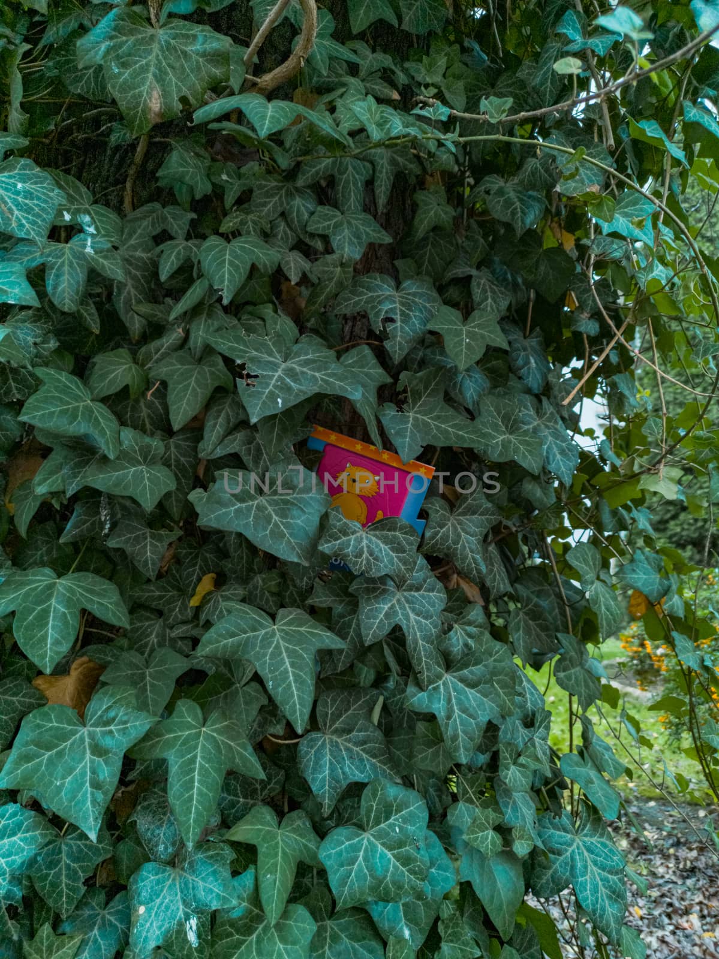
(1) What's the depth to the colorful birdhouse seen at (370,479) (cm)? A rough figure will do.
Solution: Roughly 73 cm.
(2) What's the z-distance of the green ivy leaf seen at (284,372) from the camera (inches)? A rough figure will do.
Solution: Roughly 27 in.
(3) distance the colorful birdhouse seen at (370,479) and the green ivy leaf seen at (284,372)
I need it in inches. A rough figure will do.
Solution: Roughly 4 in.
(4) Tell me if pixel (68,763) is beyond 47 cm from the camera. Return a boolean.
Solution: True
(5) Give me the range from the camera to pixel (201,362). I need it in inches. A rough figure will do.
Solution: Roughly 28 in.
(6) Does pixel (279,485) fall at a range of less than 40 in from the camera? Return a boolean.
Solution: True
